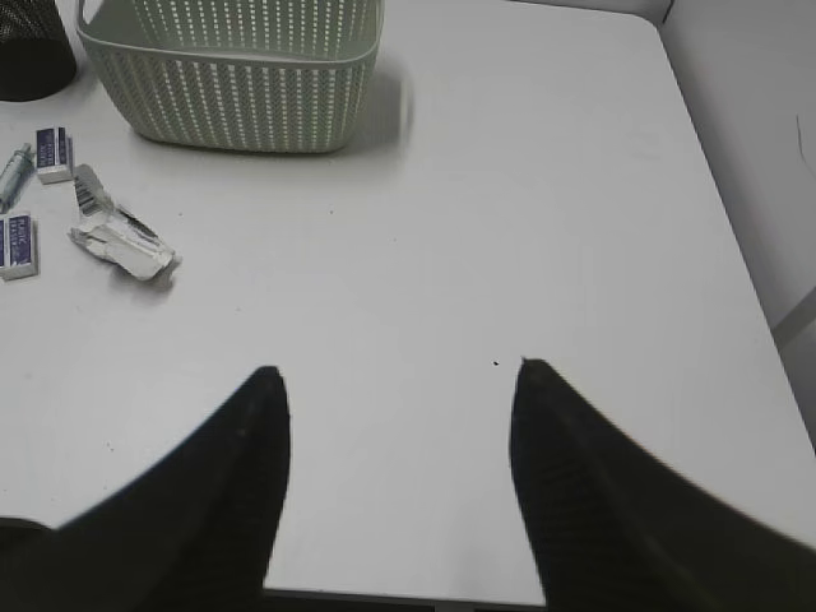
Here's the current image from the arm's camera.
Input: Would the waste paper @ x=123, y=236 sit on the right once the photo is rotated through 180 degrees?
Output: yes
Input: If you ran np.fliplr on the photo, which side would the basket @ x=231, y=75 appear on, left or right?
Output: right
